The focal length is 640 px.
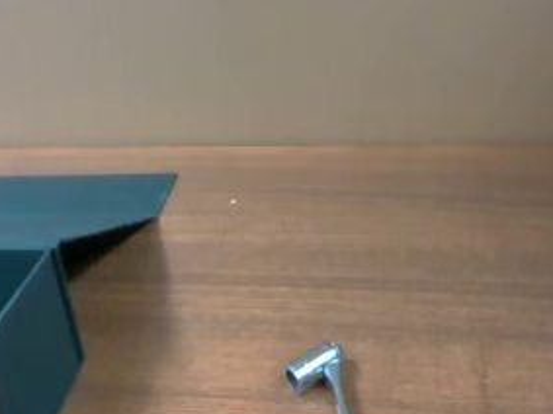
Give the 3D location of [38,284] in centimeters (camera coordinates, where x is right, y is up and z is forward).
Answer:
(-12.1, -3.9, 33.0)

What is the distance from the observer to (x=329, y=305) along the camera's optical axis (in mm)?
415

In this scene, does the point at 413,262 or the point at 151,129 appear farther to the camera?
the point at 151,129

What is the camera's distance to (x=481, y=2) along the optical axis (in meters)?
0.542

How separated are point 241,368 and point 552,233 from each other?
0.257 metres

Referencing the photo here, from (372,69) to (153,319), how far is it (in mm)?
314

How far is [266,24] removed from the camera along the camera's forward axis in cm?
57.5

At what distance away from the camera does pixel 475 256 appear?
17.79 inches

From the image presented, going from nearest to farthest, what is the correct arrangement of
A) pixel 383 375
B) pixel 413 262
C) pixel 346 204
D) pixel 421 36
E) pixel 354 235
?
pixel 383 375 → pixel 413 262 → pixel 354 235 → pixel 346 204 → pixel 421 36

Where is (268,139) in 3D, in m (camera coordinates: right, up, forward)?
(-0.007, 0.069, 0.639)

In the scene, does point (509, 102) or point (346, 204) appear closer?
point (346, 204)

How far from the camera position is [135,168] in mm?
612

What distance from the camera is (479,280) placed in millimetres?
427

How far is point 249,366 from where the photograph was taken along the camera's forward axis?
1.227 feet

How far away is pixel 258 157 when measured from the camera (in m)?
0.618

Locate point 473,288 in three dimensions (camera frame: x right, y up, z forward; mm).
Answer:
(132, -53, 421)

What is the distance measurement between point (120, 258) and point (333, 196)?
0.182 m

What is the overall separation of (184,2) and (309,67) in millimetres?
130

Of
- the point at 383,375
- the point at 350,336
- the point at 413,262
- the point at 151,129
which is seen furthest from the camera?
the point at 151,129

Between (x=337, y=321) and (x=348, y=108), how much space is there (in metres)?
0.269

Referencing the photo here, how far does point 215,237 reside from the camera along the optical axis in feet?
1.632

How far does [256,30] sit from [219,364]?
326mm

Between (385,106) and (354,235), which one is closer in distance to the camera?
(354,235)
